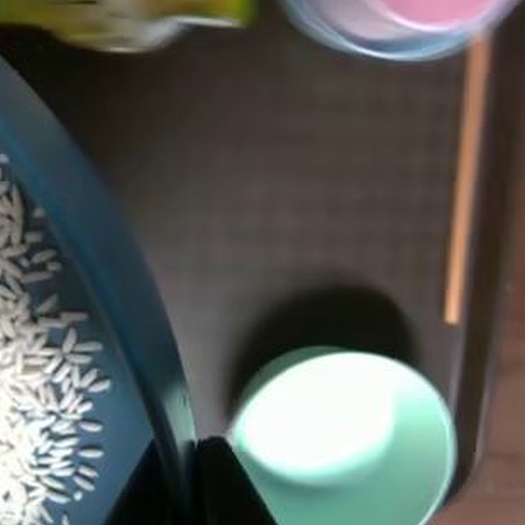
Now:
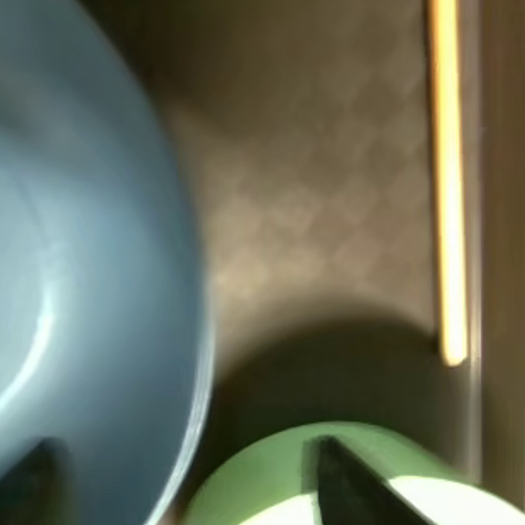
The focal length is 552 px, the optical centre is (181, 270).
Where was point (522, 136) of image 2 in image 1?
[499, 205]
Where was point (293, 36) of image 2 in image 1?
[392, 131]
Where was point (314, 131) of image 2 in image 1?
[394, 181]
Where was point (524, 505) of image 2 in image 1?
[476, 435]
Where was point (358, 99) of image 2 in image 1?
[419, 169]
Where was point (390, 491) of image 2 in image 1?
on the gripper
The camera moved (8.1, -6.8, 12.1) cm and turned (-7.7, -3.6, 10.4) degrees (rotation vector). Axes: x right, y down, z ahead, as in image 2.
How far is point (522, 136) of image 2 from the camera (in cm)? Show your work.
In image 1: (499, 205)
Lens distortion: small
With the camera's turn undone = (499, 205) rotated by (7.7, 3.6, -10.4) degrees = (533, 60)
Parallax in y = 60 - 136 = -76 px
Pixels from centre = 60 - 270 = -210 px
Depth = (focal length × move down - pixels from centre × move ahead) / parallax = (552 × (-6.8) - (-210) × 12.1) / (-76) = (-3753.6 - (-2541)) / (-76) = -1212.6 / (-76) = 16.0 cm
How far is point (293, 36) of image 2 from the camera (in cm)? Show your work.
In image 1: (392, 131)
Lens distortion: small
With the camera's turn undone = (392, 131) rotated by (7.7, 3.6, -10.4) degrees = (406, 2)
Parallax in x = 406 - 293 = 113 px
Pixels from centre = 406 - 181 = 225 px
Depth = (focal length × move right - pixels from centre × move ahead) / parallax = (552 × 8.1 - 225 × 12.1) / 113 = (4471.2 - 2722.5) / 113 = 1748.7 / 113 = 15.5 cm
